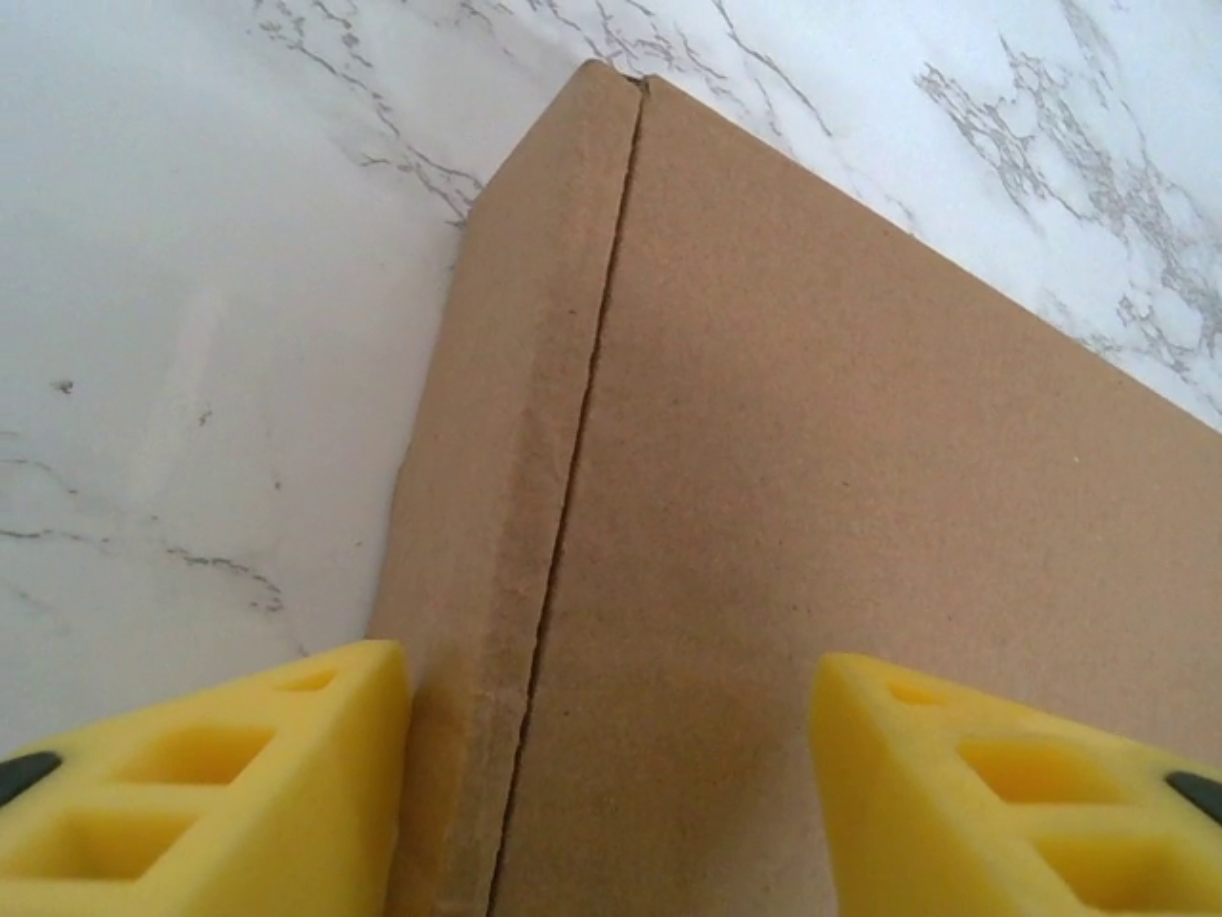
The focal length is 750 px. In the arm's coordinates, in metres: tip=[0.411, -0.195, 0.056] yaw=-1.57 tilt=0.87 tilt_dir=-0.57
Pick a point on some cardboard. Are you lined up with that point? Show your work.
Cardboard: at (736, 438)
Spot straight below the gripper: (615, 688)
Offset right in the picture ~ 0.017 m
Offset up in the picture ~ 0.034 m
Picture right, in the arm's axes = (cos(yaw), sin(yaw)) = (cos(-1.57), sin(-1.57)) = (0.001, -1.000)
Picture up, in the arm's axes = (-sin(yaw), cos(yaw)) = (1.000, 0.001)
Move = offset right * picture right + offset up * picture up = 0.017 * (0.001, -1.000) + 0.034 * (1.000, 0.001) = (0.034, -0.017) m
Target = tip + move = (0.411, -0.195) + (0.034, -0.017) = (0.445, -0.212) m
Length of the move = sqrt(0.034**2 + (-0.017)**2) = 0.038 m
Lined up (within 0.02 m)? 0.038 >= 0.02, so no
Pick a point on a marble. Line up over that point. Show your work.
Marble: at (243, 182)
Spot straight below the gripper: (615, 688)
Offset right in the picture ~ -0.046 m
Offset up in the picture ~ 0.078 m
Picture right, in the arm's axes = (cos(yaw), sin(yaw)) = (cos(-1.57), sin(-1.57)) = (0.001, -1.000)
Picture up, in the arm's axes = (-sin(yaw), cos(yaw)) = (1.000, 0.001)
Move = offset right * picture right + offset up * picture up = -0.046 * (0.001, -1.000) + 0.078 * (1.000, 0.001) = (0.078, 0.046) m
Target = tip + move = (0.411, -0.195) + (0.078, 0.046) = (0.489, -0.149) m
Length of the move = sqrt(0.078**2 + 0.046**2) = 0.091 m
Already lined up (within 0.02 m)? 0.091 >= 0.02, so no
